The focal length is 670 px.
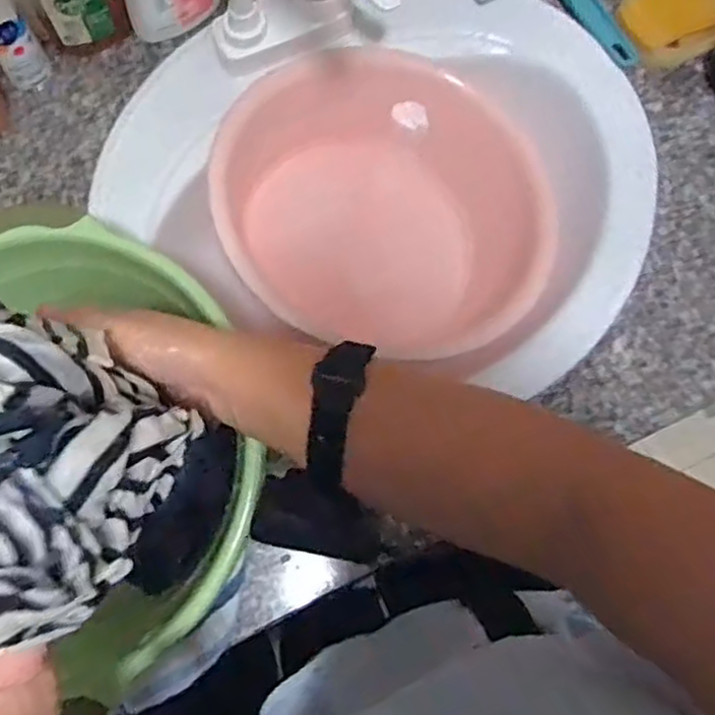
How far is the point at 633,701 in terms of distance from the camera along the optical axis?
295mm

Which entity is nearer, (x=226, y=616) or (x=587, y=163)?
(x=226, y=616)

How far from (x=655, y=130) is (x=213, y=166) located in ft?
1.393

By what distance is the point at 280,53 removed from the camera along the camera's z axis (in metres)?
0.632

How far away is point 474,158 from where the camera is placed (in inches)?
26.30

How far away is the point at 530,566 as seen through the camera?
0.368 meters

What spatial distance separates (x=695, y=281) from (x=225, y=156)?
435 mm

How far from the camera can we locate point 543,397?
24.00 inches

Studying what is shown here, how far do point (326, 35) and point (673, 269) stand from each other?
1.274ft

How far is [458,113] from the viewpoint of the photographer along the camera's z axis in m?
0.652

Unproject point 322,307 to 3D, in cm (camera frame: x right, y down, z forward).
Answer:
(-3.6, -5.2, 63.9)

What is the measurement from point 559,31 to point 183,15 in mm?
378

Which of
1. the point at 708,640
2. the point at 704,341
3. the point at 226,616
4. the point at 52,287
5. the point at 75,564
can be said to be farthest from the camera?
the point at 704,341

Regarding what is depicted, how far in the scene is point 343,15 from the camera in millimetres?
607

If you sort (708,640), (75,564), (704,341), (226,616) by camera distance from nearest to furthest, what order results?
1. (75,564)
2. (708,640)
3. (226,616)
4. (704,341)

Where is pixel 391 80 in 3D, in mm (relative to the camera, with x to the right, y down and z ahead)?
(33, -278, 642)

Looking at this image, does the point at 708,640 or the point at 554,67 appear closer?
the point at 708,640

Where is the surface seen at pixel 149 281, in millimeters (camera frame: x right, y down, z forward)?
(-155, -58, 481)

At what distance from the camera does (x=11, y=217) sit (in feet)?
1.538

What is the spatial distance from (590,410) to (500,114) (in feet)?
0.949

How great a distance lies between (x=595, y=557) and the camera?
356 mm

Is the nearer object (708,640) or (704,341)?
(708,640)

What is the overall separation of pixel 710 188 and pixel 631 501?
0.439 m
